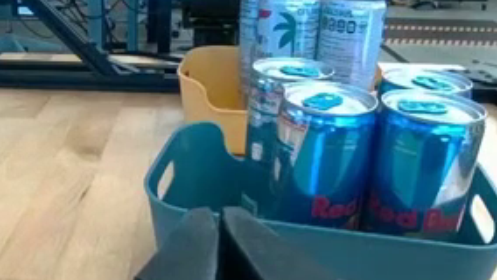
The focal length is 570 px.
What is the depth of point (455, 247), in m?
0.270
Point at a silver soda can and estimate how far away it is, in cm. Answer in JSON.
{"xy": [352, 11], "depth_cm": 49.8}
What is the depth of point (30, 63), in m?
0.825
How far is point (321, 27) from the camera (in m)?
0.518
